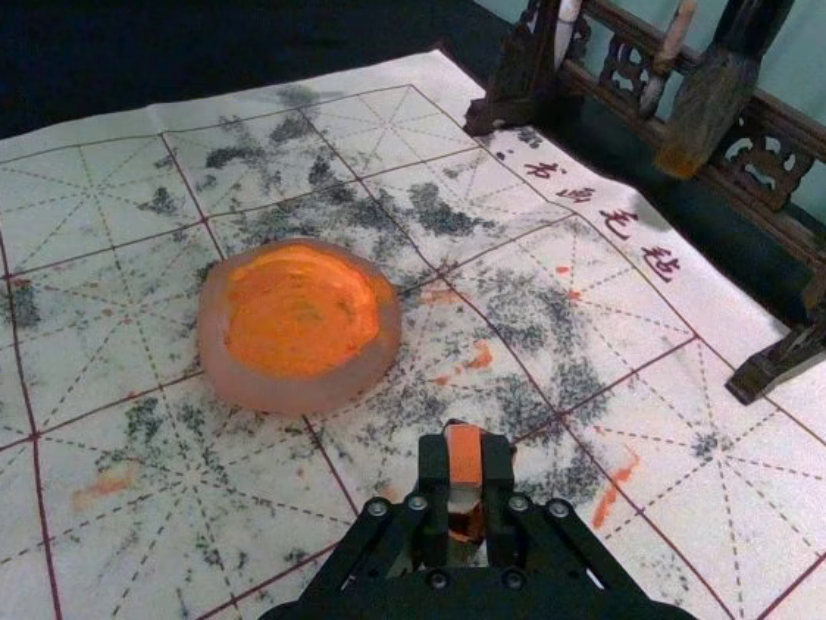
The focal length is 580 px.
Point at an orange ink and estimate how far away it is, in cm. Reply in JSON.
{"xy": [303, 310], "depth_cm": 27.3}
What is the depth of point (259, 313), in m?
0.27
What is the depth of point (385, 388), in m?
0.26
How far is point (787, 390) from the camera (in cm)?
28.1
